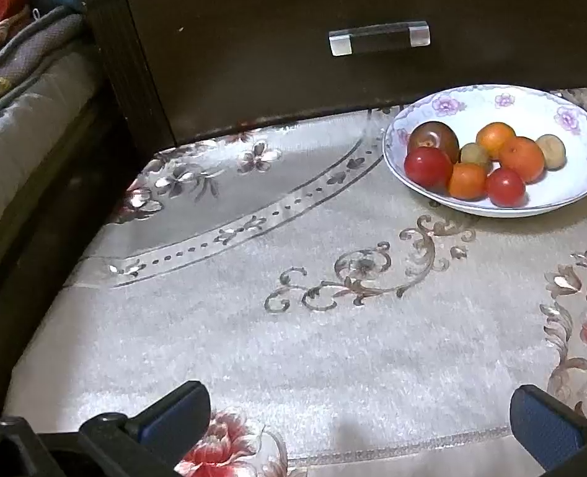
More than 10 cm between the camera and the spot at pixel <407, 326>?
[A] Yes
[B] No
[A]
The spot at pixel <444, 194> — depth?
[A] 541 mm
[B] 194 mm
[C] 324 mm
[C]
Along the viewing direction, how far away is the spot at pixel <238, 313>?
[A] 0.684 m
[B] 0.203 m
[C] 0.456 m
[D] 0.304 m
[D]
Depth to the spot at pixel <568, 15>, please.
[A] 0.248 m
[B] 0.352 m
[B]
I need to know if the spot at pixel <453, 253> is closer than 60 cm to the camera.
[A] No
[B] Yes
[B]
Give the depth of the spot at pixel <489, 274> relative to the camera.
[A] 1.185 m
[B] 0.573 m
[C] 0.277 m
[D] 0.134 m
[C]
